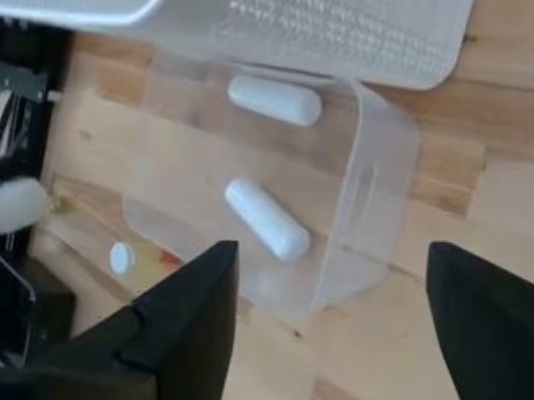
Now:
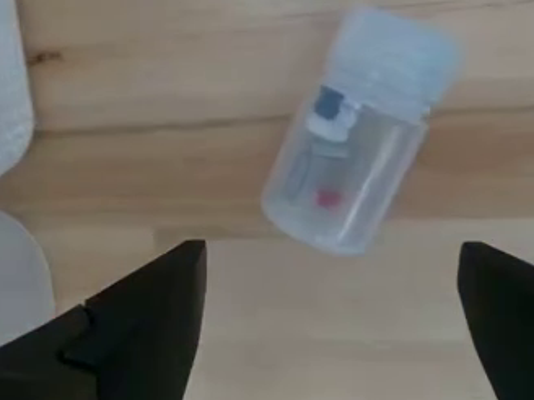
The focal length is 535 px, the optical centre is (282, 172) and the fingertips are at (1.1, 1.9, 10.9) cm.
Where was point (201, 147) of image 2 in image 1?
[533, 105]
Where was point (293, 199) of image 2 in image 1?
out of view
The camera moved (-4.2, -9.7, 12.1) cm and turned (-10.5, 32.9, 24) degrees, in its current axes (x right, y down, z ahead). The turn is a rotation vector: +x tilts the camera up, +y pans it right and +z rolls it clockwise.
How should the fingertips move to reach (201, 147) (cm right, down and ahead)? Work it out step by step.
In image 1: (533, 105)
Lens distortion: small
With the camera's turn undone = (533, 105) rotated by (10.5, -32.9, -24) degrees = (153, -21)
Disparity in y = -21 - 147 = -168 px
Pixels from centre = -21 - 172 = -193 px
Depth = (focal length · move down - pixels from centre · move ahead) / disparity = (535 · (-9.7) - (-193) · 12.1) / (-168) = (-5189.5 - (-2335.3)) / (-168) = -2854.2 / (-168) = 17.0 cm
Right of the camera = (x - centre x) · depth / focal length = (201 - 282) · 17.0 / 535 = -2.6 cm
Down from the camera = (y - centre y) · depth / focal length = (147 - 172) · 17.0 / 535 = -0.8 cm
Offset = (right, down, depth) - fingertips = (-2.6, -0.8, 17.0) - (1.1, 1.9, 10.9) = (-3.7, -2.7, 6.1) cm
Would the fingertips close on that exact spot? no
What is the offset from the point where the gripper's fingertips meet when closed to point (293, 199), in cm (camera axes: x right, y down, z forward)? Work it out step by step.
In image 1: out of view, so can't triangulate
Depth ≈ 15.0 cm
Right of the camera = (x - centre x) · depth / focal length = (293 - 282) · 15.0 / 535 = 0.3 cm
Down from the camera = (y - centre y) · depth / focal length = (199 - 172) · 15.0 / 535 = 0.8 cm
Offset = (right, down, depth) - fingertips = (0.3, 0.8, 15.0) - (1.1, 1.9, 10.9) = (-0.8, -1.1, 4.1) cm
Would the fingertips close on that exact spot? no
